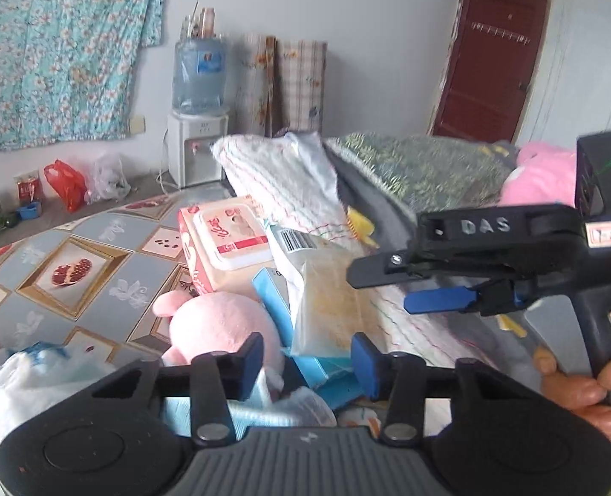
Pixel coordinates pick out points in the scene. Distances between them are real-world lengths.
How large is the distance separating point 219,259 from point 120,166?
1.458 metres

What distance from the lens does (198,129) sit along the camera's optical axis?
1388mm

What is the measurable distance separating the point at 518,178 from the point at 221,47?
135.6cm

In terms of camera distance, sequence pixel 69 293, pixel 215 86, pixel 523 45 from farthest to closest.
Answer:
pixel 523 45
pixel 215 86
pixel 69 293

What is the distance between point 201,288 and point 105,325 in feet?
0.378

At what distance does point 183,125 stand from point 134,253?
3.867ft

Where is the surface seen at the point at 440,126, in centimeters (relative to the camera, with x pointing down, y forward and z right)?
(-107.7, 248.1, 117.0)

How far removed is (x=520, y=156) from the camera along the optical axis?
2.764 feet

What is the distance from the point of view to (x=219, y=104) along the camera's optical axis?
1402 millimetres

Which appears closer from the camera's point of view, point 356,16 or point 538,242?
point 538,242

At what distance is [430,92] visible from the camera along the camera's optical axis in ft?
7.573

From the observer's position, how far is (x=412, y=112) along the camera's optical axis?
2.324 metres

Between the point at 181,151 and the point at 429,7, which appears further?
the point at 429,7

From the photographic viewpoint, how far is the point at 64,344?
24.6 cm

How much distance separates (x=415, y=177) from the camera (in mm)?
509

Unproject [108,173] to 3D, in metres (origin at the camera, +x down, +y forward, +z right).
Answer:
(-0.386, 1.359, -0.989)

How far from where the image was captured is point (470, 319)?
29.5cm

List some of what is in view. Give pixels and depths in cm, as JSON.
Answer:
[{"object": "pink plush toy", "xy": [224, 328], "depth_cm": 21.8}, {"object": "light blue box", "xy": [279, 298], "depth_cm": 24.9}]
